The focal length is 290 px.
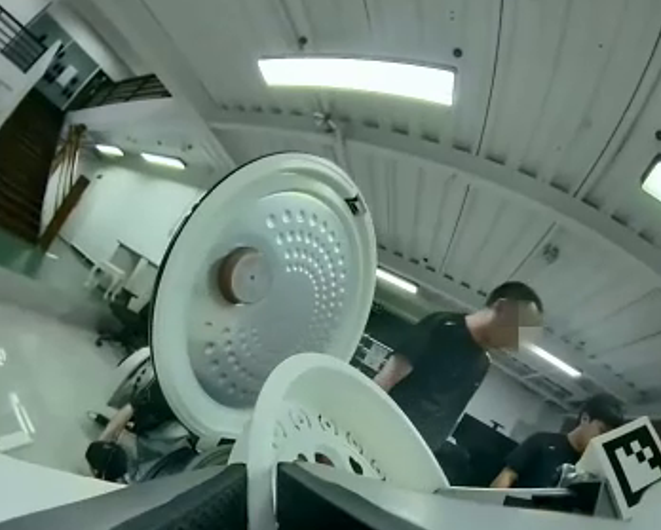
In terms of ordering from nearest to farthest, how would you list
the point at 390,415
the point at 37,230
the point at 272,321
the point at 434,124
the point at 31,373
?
1. the point at 390,415
2. the point at 272,321
3. the point at 31,373
4. the point at 434,124
5. the point at 37,230

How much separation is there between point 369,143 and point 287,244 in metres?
2.282

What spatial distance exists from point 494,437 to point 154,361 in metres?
5.053

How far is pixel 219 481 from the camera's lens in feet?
0.227

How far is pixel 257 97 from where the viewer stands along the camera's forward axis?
2.587 m

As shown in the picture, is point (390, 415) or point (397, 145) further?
point (397, 145)

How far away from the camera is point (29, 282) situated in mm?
1741

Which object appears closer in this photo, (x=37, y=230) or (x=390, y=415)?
(x=390, y=415)

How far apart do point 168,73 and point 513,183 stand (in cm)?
303.0

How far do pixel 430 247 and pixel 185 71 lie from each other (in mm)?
3191

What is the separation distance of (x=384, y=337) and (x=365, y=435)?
15.341 ft

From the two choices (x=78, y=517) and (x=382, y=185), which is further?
(x=382, y=185)

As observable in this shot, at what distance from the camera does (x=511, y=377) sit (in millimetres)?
4197

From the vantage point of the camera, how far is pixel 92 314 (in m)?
2.323

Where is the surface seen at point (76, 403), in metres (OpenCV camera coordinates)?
(-1.605, 0.847, 1.229)

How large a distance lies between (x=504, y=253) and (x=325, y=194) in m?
2.996

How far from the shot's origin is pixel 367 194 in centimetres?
318.1

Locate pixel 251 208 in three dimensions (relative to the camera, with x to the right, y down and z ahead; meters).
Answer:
(-0.052, -0.040, 0.193)

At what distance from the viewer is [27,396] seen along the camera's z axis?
96.2 centimetres

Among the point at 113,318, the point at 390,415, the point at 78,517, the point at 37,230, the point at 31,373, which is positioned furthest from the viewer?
the point at 37,230

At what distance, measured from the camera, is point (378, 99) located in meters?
2.069

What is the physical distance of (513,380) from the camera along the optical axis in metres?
4.170

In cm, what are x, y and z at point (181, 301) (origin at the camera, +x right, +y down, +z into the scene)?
(-8.9, 2.0, 15.5)
